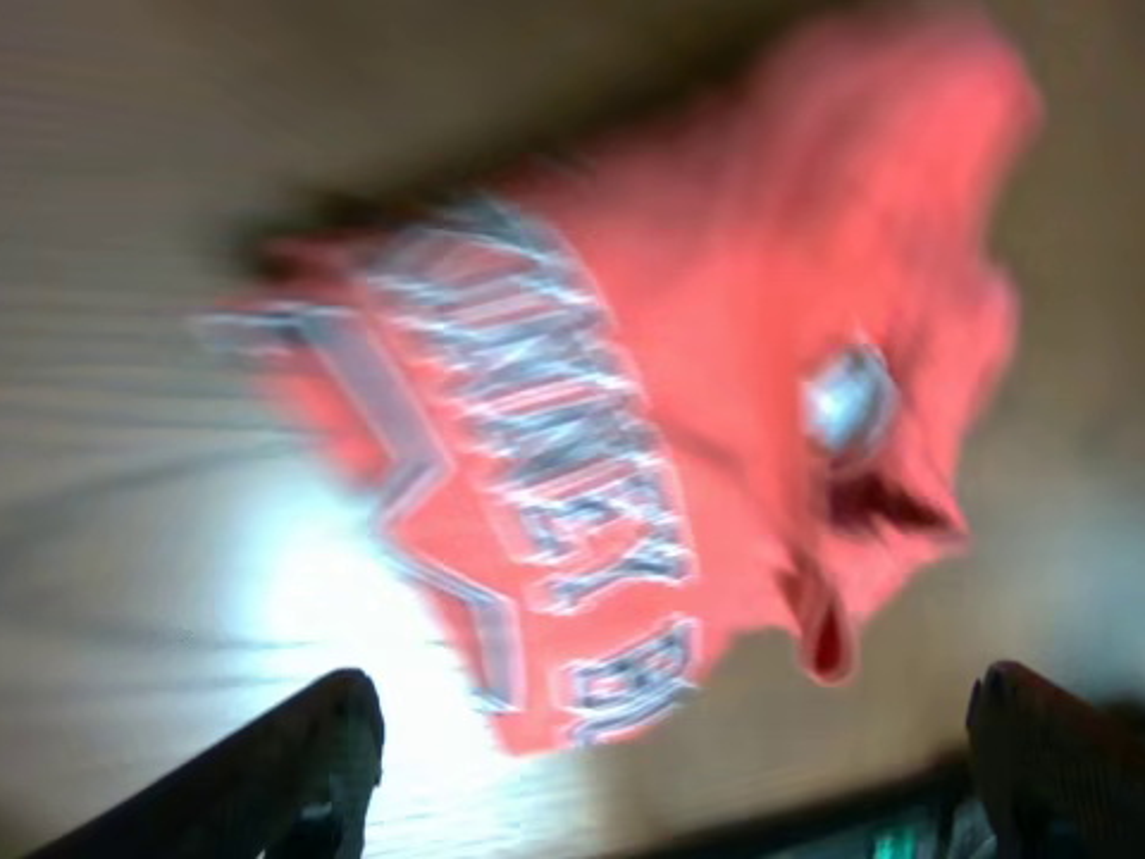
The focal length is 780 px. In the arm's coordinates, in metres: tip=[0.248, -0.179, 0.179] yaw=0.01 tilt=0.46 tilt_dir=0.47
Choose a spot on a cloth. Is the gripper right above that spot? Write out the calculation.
Cloth: at (564, 359)
Where the gripper would land: (480, 438)
Error right in the image: about 0.023 m
Error up in the image: about 0.021 m
Image right, in the arm's axes = (cos(yaw), sin(yaw)) = (cos(0.01), sin(0.01)) = (1.000, 0.010)
Image up, in the arm's axes = (-sin(yaw), cos(yaw)) = (-0.010, 1.000)
Move = error right * image right + error up * image up = 0.023 * (1.000, 0.010) + 0.021 * (-0.010, 1.000) = (0.023, 0.021) m
Target = tip + move = (0.248, -0.179) + (0.023, 0.021) = (0.271, -0.158) m
Distance to move = sqrt(0.023^2 + 0.021^2) = 0.031 m
Lined up (within 0.02 m)? 0.031 >= 0.02, so no
